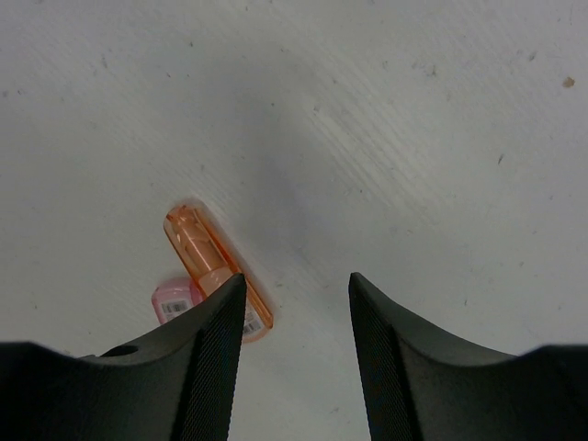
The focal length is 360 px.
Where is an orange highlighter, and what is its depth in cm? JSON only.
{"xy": [203, 250], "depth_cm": 18.4}
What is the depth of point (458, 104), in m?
0.177
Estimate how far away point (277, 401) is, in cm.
23.5
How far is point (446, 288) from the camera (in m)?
0.213
